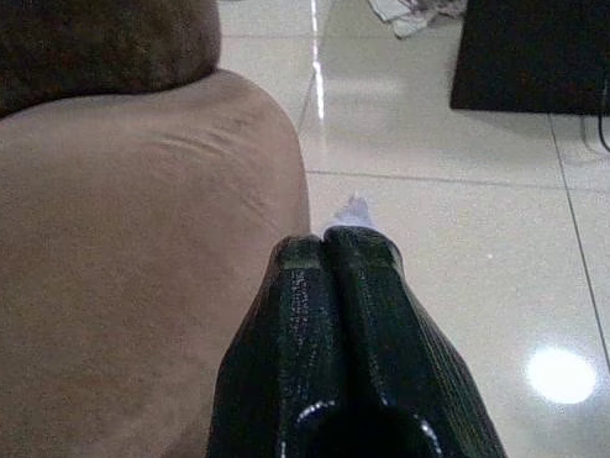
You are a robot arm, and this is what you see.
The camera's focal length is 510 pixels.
Q: Distance from camera to the spot at (474,246) minus distance to the spot at (147,136): what is it?
A: 13.9 inches
Q: How much extra depth does the spot at (448,126) have over the spot at (94,283)?
A: 27.9 inches
Q: Which has the larger distance to the camera, the spot at (85,456) or the sofa seat located at (69,257)?
A: the sofa seat located at (69,257)
Q: Say the depth of the spot at (405,19).
A: 57.0 inches
Q: Find the distance between the spot at (556,199) and the camera.
A: 39.6 inches
